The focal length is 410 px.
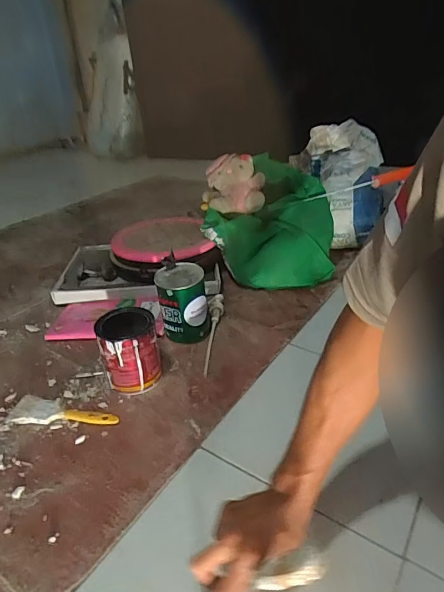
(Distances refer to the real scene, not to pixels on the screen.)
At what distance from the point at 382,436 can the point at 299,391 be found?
153 mm

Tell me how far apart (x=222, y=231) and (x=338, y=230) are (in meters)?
0.351

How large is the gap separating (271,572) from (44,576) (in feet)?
0.931

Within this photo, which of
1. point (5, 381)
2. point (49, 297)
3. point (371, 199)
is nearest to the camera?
point (5, 381)

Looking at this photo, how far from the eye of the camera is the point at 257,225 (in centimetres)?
106.3

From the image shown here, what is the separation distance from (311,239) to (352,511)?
64.6cm

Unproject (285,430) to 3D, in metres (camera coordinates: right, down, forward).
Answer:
(0.100, 0.212, 0.650)

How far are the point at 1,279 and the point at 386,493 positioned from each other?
1065 mm

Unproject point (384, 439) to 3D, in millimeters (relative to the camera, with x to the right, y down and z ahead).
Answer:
(244, 215, 616)

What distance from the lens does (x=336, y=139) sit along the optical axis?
131.4 cm

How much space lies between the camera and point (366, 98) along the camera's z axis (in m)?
1.293

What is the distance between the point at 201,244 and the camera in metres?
1.036

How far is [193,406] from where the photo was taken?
705mm

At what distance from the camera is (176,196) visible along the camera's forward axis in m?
1.523

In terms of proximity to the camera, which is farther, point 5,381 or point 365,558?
point 5,381

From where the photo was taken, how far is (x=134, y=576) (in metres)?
0.478

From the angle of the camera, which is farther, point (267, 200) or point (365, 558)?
point (267, 200)

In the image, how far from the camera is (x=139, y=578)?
0.477 m

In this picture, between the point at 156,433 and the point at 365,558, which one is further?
the point at 156,433

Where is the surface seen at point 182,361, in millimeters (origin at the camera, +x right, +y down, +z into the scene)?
(-78, 130, 814)

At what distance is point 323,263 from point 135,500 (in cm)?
68.6

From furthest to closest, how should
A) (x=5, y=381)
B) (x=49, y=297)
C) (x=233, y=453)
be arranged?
(x=49, y=297) → (x=5, y=381) → (x=233, y=453)

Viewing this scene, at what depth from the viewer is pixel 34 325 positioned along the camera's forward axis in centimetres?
94.2
